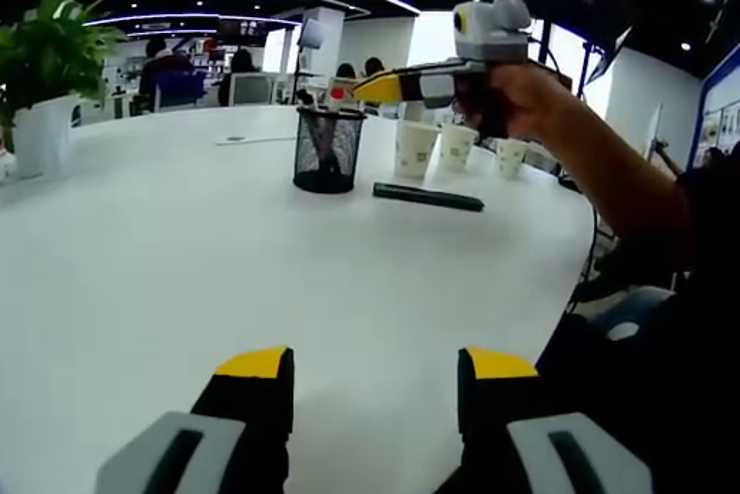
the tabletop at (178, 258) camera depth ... 0.21 metres
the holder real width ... 0.08 metres
